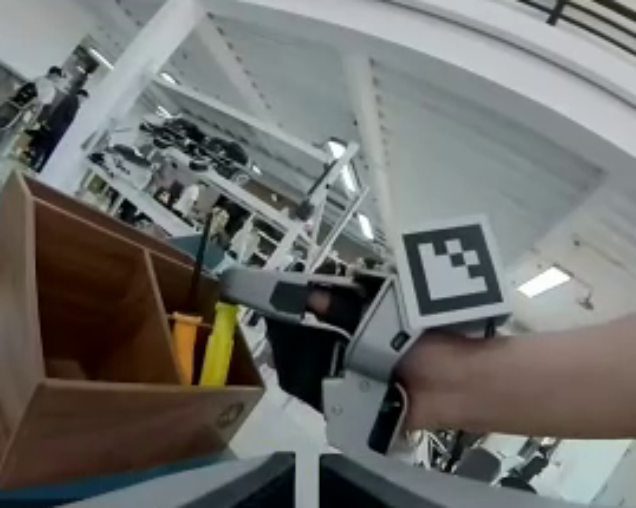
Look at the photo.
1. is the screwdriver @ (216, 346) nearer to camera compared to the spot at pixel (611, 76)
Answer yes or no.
Yes
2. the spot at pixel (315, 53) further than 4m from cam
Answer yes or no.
No
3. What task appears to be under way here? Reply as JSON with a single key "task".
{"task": "using a hand-held gripper to put tools into or take them out of a wooden box"}
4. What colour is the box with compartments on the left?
The box is brown.
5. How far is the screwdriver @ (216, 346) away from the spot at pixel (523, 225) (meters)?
3.8m
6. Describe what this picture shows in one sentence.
A tilted view of a large indoor space shows a hand wearing a grey gripper device with a black-and-white square marker, next to a divided wooden box holding items with orange and yellow handles.
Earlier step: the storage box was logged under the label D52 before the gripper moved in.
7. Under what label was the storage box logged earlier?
Label D52
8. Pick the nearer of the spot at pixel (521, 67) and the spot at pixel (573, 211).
The spot at pixel (521, 67)
